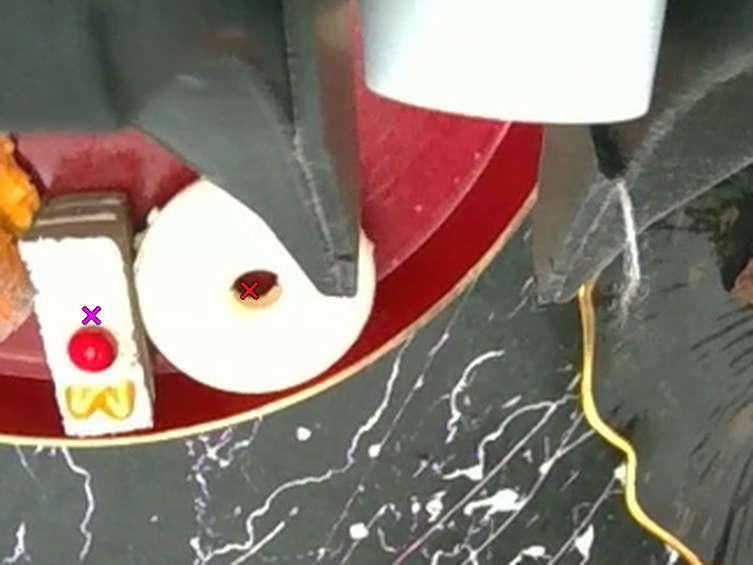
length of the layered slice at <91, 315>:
6.9 centimeters
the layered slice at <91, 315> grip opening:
2.7 centimeters
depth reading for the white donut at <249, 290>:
30.6 centimeters
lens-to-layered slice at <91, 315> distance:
27.7 centimeters
